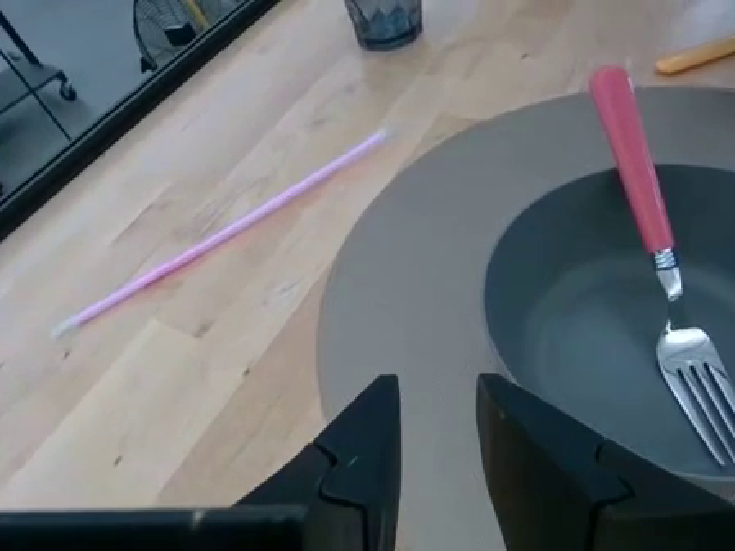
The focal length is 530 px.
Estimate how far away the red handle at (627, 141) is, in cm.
25.7
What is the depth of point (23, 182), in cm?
47.8
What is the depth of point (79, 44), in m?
3.141
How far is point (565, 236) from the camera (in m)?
0.276
